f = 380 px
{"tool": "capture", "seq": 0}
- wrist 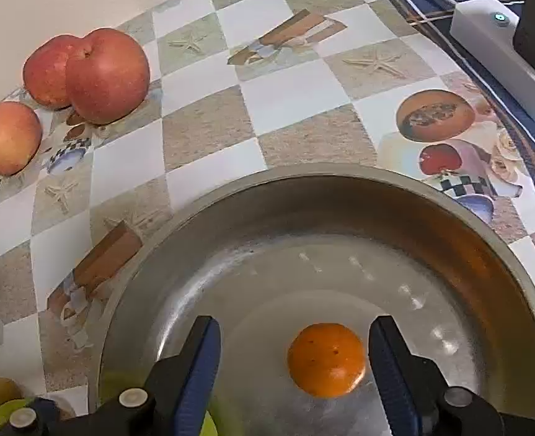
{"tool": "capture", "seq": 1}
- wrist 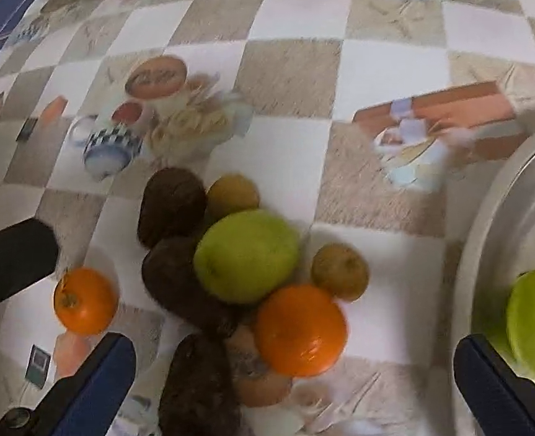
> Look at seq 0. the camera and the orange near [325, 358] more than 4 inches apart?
Yes
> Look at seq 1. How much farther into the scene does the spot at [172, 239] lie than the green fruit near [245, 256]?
~1.1 inches
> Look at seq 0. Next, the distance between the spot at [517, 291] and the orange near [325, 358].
~3.8 inches
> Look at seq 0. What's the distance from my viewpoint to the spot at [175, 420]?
~2.8 inches
